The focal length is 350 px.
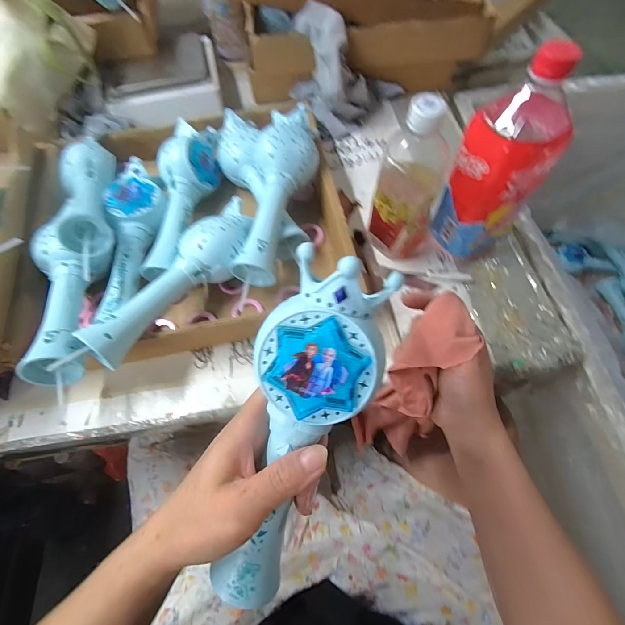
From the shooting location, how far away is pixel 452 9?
20.30 inches

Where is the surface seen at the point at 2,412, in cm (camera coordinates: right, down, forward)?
(-34.2, 11.0, 38.3)

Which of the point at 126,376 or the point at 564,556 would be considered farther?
the point at 126,376

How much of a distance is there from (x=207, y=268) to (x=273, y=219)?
9.4cm

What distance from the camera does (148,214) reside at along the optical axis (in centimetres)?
43.4

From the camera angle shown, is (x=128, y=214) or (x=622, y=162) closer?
(x=128, y=214)

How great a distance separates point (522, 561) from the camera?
0.895 feet

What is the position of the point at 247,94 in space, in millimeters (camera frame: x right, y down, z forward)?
(-120, -401, 639)

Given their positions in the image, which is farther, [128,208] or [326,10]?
[326,10]

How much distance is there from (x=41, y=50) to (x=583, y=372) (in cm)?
78.3

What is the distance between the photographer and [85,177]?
0.439 m

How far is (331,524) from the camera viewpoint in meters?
0.450

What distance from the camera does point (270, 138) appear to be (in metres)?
0.413

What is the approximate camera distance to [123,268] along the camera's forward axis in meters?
0.402

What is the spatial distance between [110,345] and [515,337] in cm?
42.5

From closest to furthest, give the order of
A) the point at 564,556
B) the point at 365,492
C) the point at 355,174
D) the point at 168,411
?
the point at 564,556
the point at 168,411
the point at 365,492
the point at 355,174

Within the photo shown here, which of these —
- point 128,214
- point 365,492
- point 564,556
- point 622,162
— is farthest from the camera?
point 622,162

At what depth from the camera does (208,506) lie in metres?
0.193

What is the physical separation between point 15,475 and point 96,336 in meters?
0.738

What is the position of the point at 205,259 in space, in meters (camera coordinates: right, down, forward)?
(-0.117, -0.058, 0.381)

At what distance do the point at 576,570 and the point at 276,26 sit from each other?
2.476 ft

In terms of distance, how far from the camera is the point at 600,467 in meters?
0.387

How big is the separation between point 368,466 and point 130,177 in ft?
1.706
